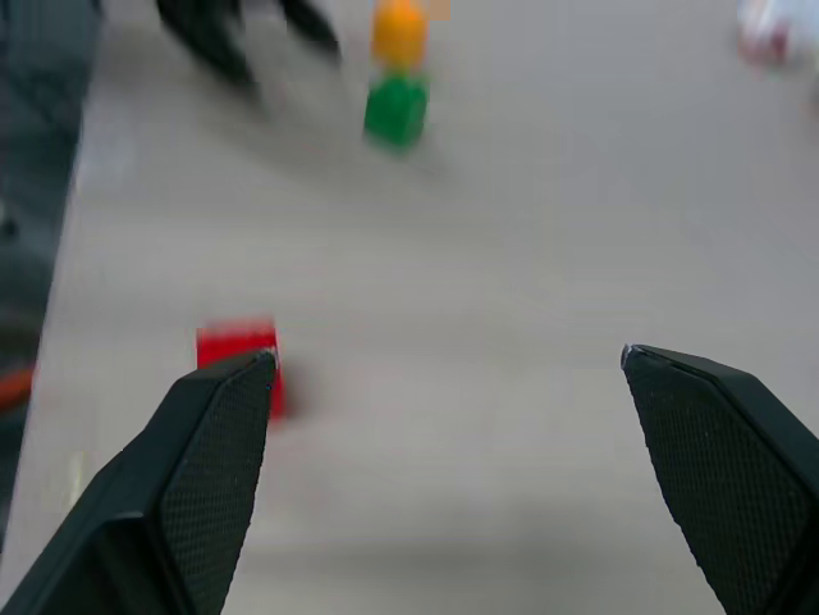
The estimated width of the green cube at (x=397, y=103) is 1.5 in.
A string stretched from the green cube at (x=397, y=103) to the yellow-orange cube at (x=402, y=19) would measure 4.1 in.
Between the green cube at (x=397, y=103) and the yellow-orange cube at (x=402, y=19), the one that lies farther from the camera is the yellow-orange cube.
